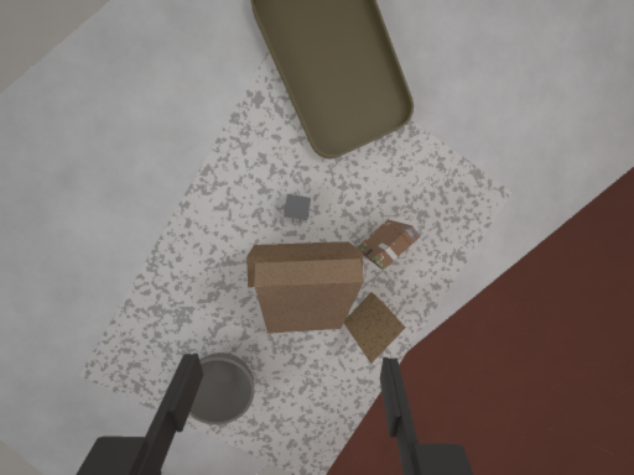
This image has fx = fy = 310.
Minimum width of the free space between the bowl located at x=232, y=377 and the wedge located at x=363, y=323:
0.13 meters
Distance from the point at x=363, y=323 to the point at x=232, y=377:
0.19 meters
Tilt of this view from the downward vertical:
10°
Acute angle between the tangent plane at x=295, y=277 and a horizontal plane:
38°
